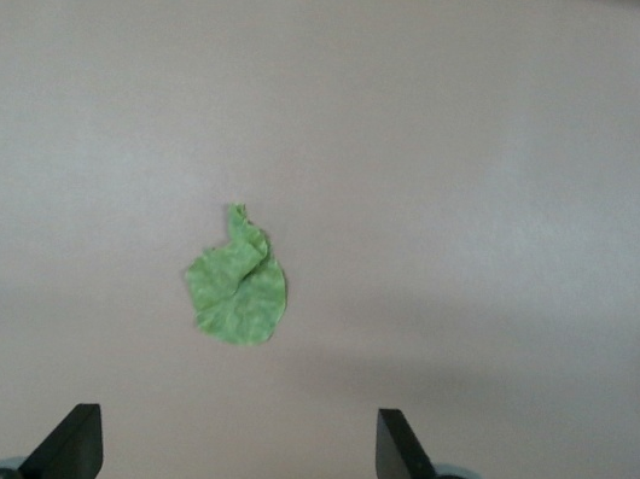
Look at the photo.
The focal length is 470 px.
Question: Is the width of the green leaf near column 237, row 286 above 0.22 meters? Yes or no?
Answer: no

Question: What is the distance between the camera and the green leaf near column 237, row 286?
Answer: 0.505 meters

